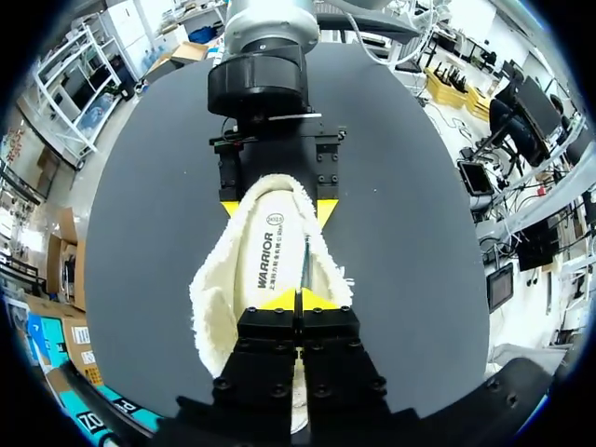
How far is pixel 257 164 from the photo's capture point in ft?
0.785

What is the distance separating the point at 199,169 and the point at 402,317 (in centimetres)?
31.3

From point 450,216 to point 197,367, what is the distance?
37.2cm

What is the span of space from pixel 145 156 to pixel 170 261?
0.211m

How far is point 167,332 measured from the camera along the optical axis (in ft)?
0.556

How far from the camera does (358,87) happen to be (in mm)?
300

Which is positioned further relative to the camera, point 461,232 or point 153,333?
point 461,232

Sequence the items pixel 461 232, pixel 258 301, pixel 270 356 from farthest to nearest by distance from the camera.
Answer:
pixel 461 232 > pixel 258 301 > pixel 270 356

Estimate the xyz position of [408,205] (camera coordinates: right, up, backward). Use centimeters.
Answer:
(13.4, 1.7, -21.7)

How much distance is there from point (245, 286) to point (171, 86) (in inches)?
21.29

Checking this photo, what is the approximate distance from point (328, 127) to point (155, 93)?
1.765ft

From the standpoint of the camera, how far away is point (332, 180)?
17.5 centimetres

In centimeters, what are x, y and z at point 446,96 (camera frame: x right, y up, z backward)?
(153.0, 127.7, -131.7)

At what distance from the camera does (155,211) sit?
8.75 inches

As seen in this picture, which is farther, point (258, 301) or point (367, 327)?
point (367, 327)

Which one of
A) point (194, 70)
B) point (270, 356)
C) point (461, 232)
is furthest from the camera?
point (194, 70)

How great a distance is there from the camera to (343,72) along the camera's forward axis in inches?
12.61

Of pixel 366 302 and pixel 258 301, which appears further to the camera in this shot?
pixel 366 302

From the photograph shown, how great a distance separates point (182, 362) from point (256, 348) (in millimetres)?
200

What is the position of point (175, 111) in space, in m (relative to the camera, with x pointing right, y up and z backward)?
(-0.253, 0.219, -0.298)

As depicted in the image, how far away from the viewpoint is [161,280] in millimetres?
191

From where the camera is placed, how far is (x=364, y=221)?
0.693 ft

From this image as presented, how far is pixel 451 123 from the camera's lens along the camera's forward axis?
132.3cm
